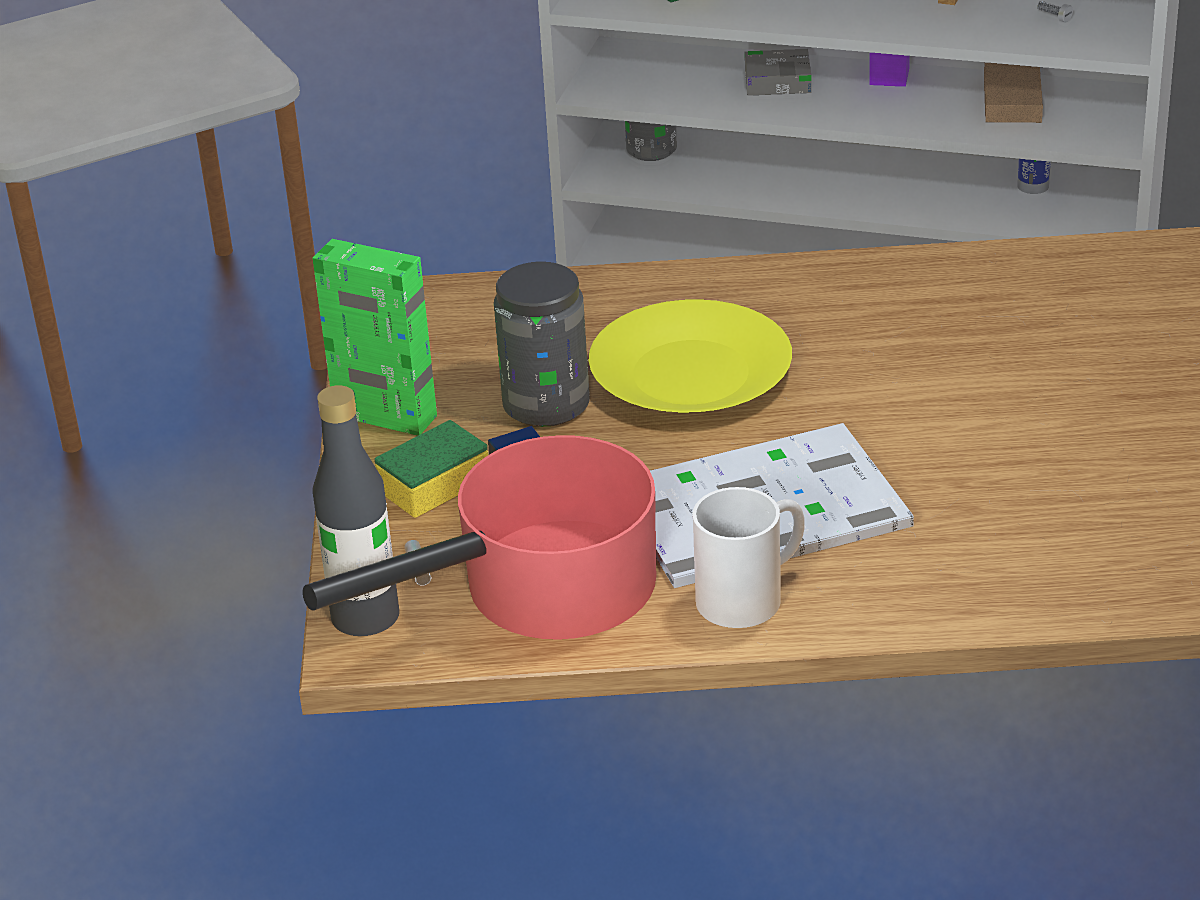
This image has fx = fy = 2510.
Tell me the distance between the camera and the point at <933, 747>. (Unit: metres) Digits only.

2.94

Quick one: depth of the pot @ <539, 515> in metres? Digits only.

2.27

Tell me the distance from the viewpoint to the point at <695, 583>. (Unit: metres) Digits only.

2.16

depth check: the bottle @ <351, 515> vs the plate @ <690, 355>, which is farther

plate

